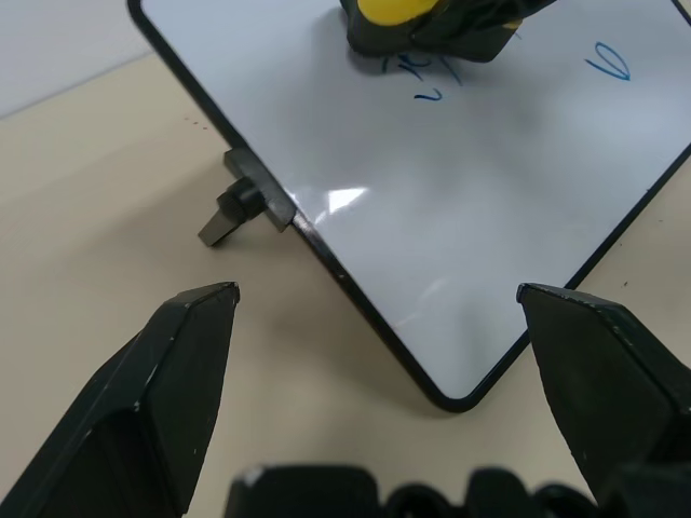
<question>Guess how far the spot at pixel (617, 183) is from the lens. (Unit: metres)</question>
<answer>0.204 m</answer>
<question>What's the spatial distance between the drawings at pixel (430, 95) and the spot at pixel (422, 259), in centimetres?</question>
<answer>7.0 cm</answer>
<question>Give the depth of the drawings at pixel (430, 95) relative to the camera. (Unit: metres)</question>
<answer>0.175 m</answer>
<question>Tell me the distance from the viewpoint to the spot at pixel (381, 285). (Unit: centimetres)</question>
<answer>15.3 cm</answer>
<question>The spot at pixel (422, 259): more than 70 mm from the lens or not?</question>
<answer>yes</answer>
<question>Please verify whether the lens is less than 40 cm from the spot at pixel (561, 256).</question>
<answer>yes</answer>
